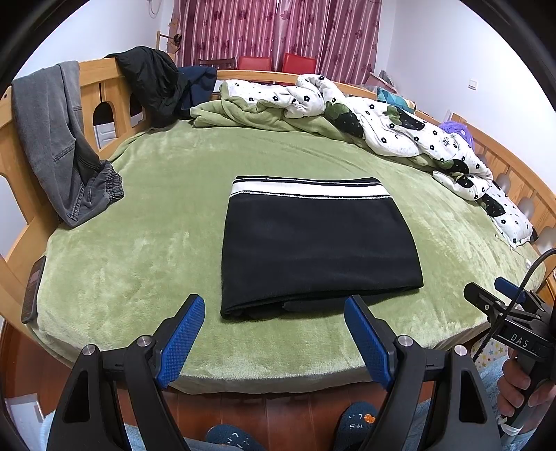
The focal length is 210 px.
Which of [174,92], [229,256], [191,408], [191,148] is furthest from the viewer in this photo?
[174,92]

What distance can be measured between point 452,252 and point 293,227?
0.429m

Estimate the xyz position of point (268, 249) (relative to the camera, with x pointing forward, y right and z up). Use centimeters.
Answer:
(30.4, -0.8, -1.1)

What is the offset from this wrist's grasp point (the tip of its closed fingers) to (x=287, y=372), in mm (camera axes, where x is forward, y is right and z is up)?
(95, 17, -125)

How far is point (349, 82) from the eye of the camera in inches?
76.61

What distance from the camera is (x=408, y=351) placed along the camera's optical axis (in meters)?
0.066

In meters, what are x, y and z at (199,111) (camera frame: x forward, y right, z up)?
(0.780, -0.330, 0.573)

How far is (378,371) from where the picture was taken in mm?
68

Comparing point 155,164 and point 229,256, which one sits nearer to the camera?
point 229,256

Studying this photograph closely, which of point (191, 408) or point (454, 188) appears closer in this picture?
point (191, 408)

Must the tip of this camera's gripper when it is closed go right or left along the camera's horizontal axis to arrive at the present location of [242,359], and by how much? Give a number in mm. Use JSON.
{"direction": "left", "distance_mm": 37}

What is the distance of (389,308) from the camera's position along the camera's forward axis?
0.947 feet

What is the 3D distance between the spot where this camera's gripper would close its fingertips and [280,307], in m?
0.141

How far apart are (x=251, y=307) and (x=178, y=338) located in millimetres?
173

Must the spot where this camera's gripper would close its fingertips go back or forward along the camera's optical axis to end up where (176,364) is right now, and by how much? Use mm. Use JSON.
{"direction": "back", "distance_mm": 57}

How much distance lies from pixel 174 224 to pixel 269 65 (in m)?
2.235

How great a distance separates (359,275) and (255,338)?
6.49 inches

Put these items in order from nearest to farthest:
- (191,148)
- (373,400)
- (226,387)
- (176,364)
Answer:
1. (176,364)
2. (226,387)
3. (373,400)
4. (191,148)

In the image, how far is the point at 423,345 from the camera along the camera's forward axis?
250 millimetres

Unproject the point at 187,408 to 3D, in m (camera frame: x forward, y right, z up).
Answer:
(0.405, -0.231, -0.445)

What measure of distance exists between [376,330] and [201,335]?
21.7cm

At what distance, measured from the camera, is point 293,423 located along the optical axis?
1.345 ft

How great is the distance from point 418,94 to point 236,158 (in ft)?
6.895

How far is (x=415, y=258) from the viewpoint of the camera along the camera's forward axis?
1.062 feet

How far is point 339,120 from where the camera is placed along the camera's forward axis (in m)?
0.777

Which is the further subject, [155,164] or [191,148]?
[191,148]

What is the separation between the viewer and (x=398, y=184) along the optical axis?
61.7 centimetres
